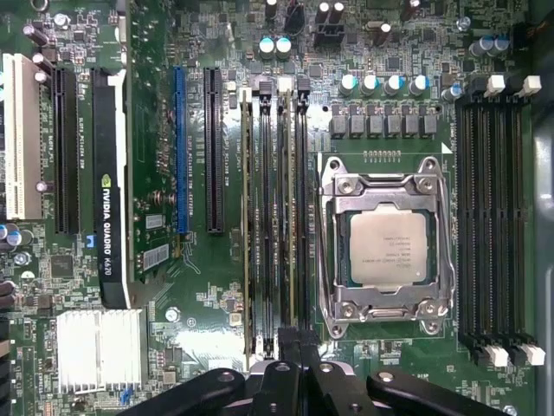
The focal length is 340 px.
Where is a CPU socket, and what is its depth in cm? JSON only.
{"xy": [386, 246], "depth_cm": 19.0}
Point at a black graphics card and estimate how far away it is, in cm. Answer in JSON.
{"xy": [112, 172], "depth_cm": 12.3}
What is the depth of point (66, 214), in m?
0.185
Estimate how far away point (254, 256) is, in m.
0.192
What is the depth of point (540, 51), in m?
0.194
